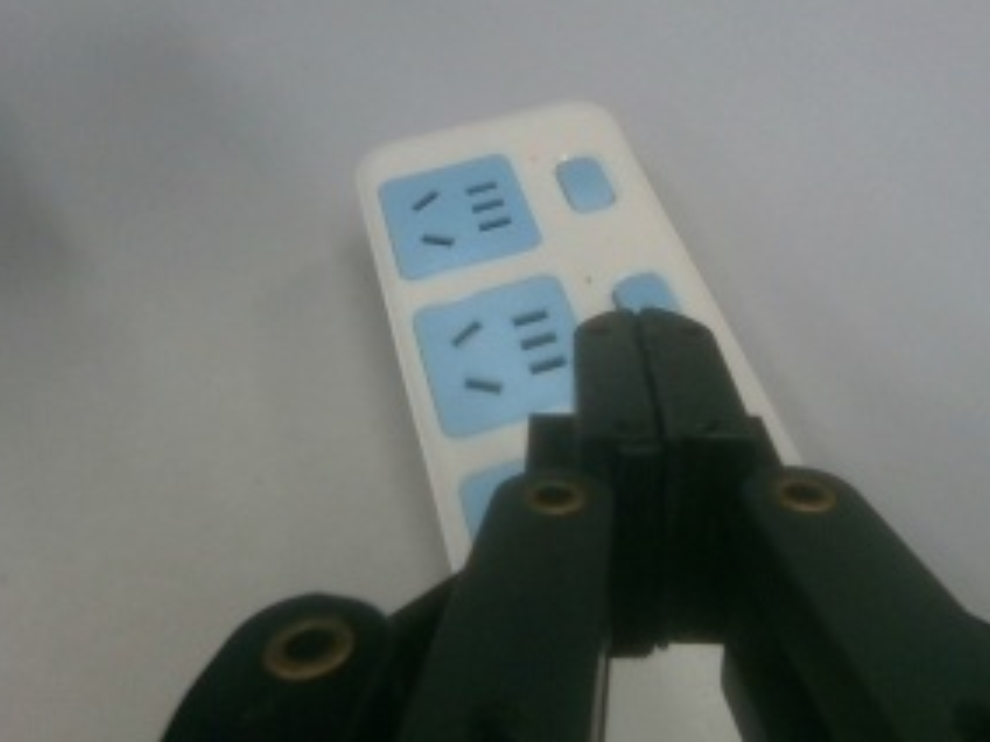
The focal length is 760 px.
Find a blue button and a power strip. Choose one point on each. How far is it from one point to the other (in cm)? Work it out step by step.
Blue button: pixel (582, 173), depth ≈ 19.5 cm
Power strip: pixel (526, 243), depth ≈ 18.1 cm
Offset in the image plane ≈ 2.4 cm
Depth offset = 19.5 - 18.1 = 1.4 cm
Total distance = √(offset in the image plane² + depth offset²) = √(2.4² + 1.4²) = 2.8 cm
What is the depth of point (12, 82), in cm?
25.9
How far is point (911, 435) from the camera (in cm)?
18.5
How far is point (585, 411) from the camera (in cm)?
8.4
